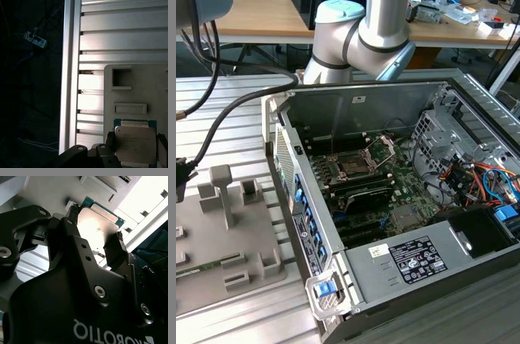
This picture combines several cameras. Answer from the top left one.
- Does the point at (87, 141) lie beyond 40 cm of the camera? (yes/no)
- No.
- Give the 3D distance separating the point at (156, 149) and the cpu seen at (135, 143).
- Roughly 1.9 cm.
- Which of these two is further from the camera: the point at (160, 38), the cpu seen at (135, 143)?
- The point at (160, 38) is further.
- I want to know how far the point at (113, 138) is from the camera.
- Its depth is about 12.7 cm.
